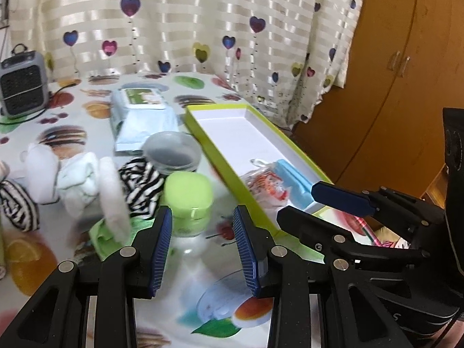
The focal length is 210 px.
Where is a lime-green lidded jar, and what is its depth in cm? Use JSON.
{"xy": [189, 198], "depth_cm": 19.4}
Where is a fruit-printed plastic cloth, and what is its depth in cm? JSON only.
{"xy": [41, 136], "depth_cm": 29.6}
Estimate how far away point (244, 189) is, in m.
0.26
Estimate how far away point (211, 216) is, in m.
0.25
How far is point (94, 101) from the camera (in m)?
0.42
